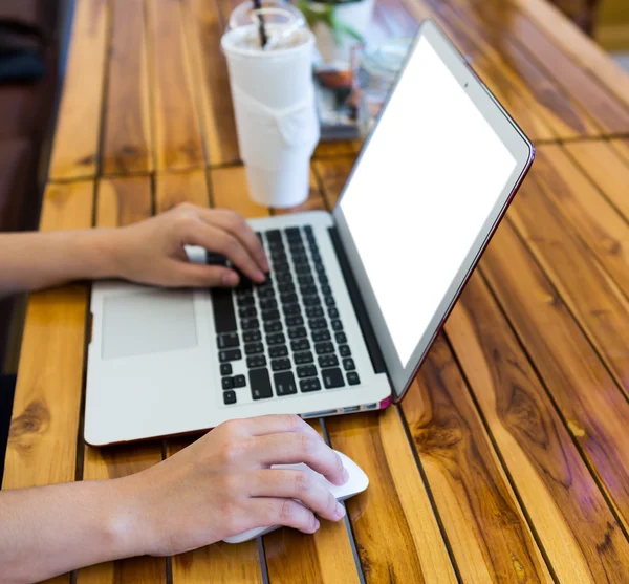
How do the plastic cup at [274, 112] and the white computer mouse at [337, 491] compare in size? Which is bigger? Tell me briefly.
The plastic cup, I'd say.

For this image, determine the depth of the laptop keyboard at [283, 324]. Tell me briefly.
About 882 mm.

What depth would a depth sensor at the camera report for the white computer mouse at [337, 491]? Tell me briefly.
Somewhere near 760 mm.

Is the plastic cup at [274, 112] nearer to the camera than the silver laptop lid at [428, 197], or the other way round? Answer in a sentence.
It looks like the silver laptop lid is nearer.

